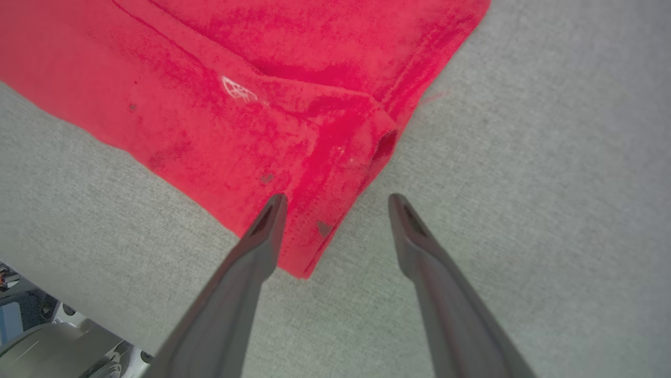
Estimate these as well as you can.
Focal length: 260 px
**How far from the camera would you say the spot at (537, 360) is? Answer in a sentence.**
Judging by eye, the spot at (537, 360) is 5.6 inches from the camera.

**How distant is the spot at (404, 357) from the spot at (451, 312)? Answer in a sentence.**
The segment joining the spot at (451, 312) and the spot at (404, 357) has a length of 4.1 inches.

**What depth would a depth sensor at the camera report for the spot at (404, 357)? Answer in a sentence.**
Seen from the camera, the spot at (404, 357) lies at a depth of 5.7 inches.

